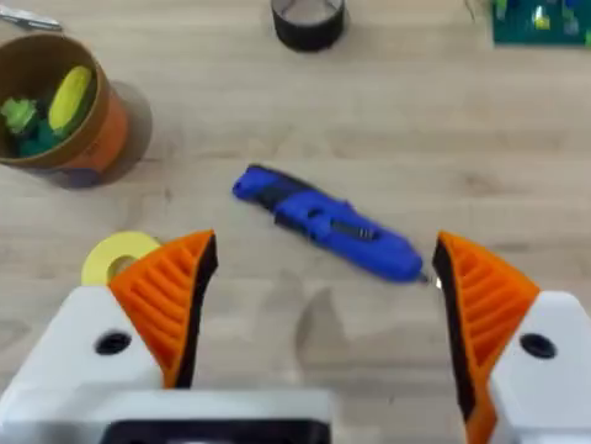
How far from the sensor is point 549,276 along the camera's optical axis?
443mm

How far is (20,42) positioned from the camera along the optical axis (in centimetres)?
45.9

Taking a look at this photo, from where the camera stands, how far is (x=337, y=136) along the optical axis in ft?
1.667

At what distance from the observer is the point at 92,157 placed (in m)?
0.460

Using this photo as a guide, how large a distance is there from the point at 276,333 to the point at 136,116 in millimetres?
301

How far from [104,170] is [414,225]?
1.114 ft

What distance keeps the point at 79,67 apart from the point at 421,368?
1.520 ft

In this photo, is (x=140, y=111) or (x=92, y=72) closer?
(x=92, y=72)

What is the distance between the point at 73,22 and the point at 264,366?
0.488 meters

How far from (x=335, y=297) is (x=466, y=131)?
237mm

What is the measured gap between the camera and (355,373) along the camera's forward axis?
43.5 cm

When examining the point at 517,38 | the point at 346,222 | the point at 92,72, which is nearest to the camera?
the point at 346,222

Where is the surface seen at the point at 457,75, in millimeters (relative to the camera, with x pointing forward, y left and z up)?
(519, -190, 172)

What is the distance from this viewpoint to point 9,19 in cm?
58.1

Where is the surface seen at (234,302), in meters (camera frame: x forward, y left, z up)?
(0.465, 0.062, -0.083)

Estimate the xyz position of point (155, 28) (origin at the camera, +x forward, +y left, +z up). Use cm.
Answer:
(56.8, 17.5, 24.2)

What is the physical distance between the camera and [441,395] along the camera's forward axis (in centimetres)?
42.2

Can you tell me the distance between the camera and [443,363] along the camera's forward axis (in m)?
0.430

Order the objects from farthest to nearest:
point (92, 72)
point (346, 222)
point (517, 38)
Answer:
point (517, 38) > point (92, 72) > point (346, 222)

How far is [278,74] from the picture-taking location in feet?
1.761

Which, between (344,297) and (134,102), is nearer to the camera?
(344,297)

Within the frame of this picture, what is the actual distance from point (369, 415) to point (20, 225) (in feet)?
1.387

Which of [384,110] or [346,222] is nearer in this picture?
[346,222]
